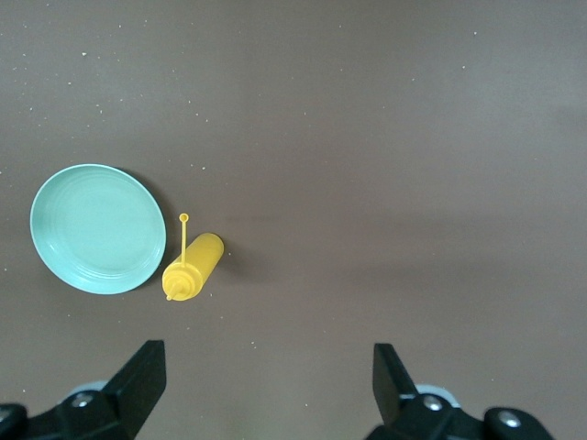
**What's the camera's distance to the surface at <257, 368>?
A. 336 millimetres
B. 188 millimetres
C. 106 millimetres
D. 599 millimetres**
D

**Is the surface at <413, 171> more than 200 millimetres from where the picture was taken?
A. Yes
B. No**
A

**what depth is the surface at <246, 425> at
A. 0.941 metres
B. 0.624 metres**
B

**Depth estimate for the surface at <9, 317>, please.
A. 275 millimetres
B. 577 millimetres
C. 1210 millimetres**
B

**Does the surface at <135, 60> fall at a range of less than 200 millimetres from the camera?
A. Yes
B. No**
B

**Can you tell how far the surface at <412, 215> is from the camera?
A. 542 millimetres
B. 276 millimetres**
A

